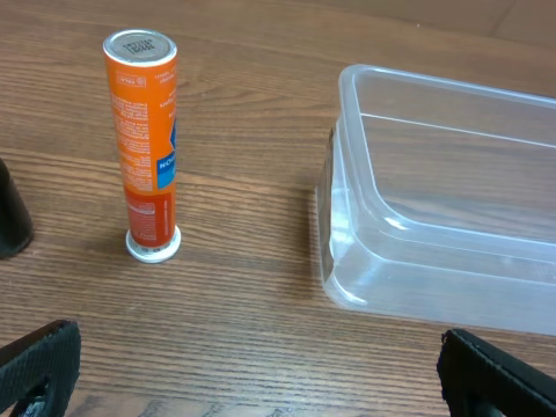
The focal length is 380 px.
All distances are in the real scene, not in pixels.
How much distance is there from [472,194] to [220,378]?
25.4 centimetres

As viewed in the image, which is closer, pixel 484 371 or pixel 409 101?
pixel 484 371

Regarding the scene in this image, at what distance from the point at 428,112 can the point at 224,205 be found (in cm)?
15.4

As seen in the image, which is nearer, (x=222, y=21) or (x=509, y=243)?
(x=509, y=243)

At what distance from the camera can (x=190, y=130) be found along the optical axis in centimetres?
31.9

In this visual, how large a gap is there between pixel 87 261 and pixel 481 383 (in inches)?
8.49

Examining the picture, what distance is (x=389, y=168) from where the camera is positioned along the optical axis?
0.984 ft

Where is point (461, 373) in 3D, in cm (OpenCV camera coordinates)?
(4.2, 3.8, 8.7)

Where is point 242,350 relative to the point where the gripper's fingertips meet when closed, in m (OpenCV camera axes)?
(-0.014, 0.046, 0.117)

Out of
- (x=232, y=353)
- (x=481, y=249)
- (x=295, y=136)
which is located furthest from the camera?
(x=295, y=136)

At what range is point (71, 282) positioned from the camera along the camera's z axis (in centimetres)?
21.4

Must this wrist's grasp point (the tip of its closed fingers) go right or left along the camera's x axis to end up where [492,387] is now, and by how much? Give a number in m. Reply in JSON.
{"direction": "right", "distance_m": 0.048}

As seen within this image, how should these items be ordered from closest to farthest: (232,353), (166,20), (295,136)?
(232,353), (295,136), (166,20)

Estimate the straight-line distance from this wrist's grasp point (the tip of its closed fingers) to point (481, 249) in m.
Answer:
0.119

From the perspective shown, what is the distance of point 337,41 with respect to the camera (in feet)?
1.574

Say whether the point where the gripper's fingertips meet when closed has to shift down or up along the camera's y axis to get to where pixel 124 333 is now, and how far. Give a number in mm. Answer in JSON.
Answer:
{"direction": "down", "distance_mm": 35}

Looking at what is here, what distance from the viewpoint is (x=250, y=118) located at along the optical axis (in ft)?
1.132

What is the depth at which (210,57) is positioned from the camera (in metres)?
0.397

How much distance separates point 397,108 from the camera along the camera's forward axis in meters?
0.254

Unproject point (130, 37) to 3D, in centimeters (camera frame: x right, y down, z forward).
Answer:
(-5.7, -6.6, 14.2)

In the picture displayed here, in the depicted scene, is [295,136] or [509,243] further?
[295,136]

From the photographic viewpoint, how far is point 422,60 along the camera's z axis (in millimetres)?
490

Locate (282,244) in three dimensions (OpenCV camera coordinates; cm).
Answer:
(0.2, 2.5, 26.3)

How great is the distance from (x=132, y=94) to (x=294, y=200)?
0.169m

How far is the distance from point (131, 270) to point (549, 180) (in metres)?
0.321

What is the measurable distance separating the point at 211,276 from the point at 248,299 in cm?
2.8

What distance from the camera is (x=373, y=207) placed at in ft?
0.532
